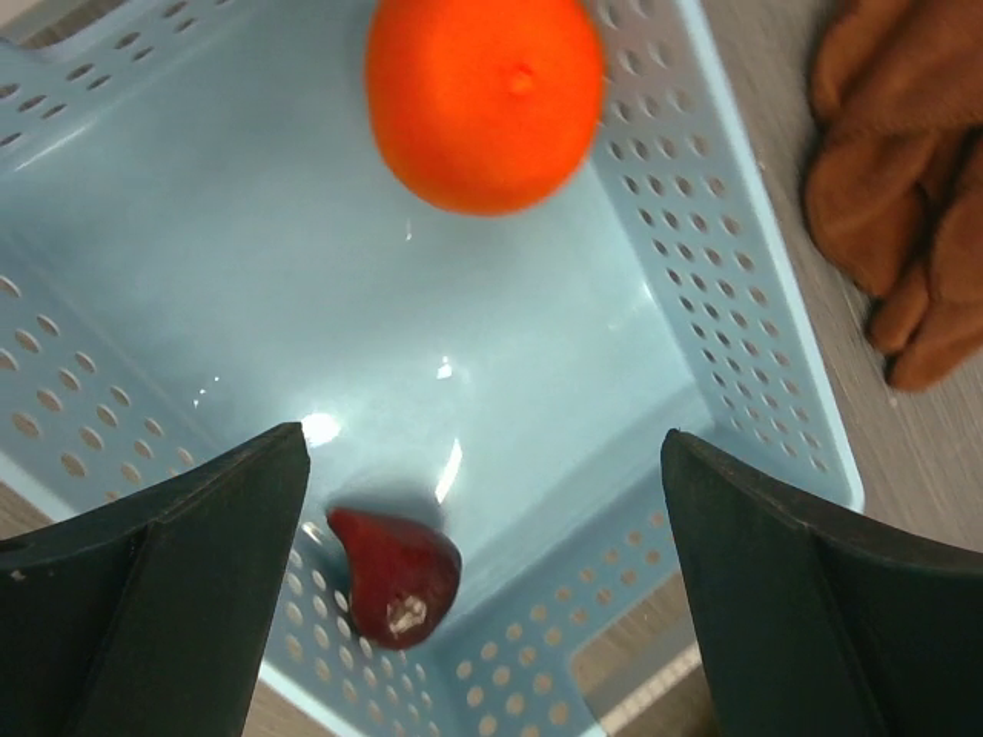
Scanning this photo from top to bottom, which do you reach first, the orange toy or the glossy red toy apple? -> the orange toy
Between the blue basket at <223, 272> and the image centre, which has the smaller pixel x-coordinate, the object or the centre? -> the object
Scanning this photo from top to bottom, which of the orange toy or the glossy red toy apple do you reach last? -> the glossy red toy apple
